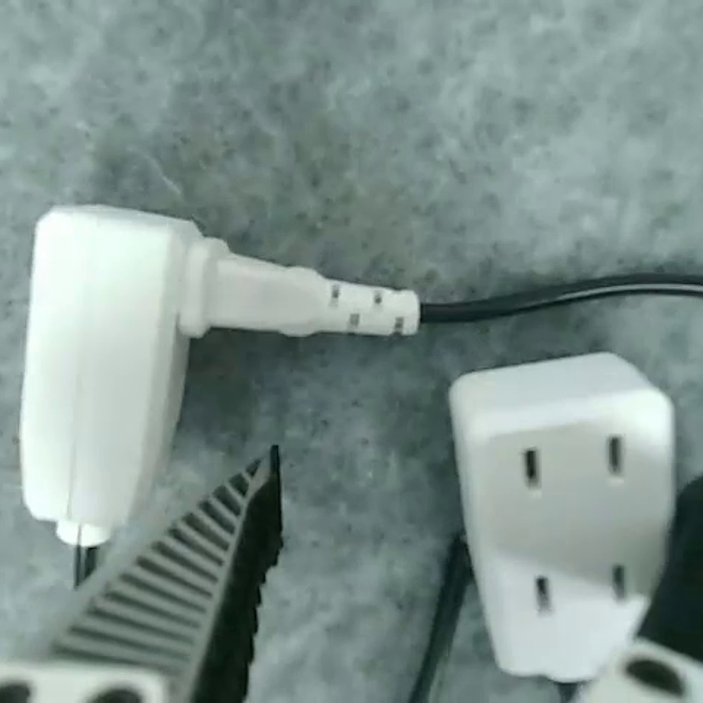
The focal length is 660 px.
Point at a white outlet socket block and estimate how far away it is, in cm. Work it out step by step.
Position in the image: (564, 440)
Edge pixels: (466, 532), (672, 506)
Apparent size = √((672 − 466)² + (532 − 506)²) = 208 px
True size ≈ 3.4 cm
Depth = focal length × true size / apparent size = 660 × 3.4 / 208 = 10.8 cm
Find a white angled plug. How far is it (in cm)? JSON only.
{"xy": [128, 281], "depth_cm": 10.5}
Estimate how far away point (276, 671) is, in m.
0.149
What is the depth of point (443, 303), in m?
0.124
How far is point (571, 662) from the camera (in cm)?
11.7
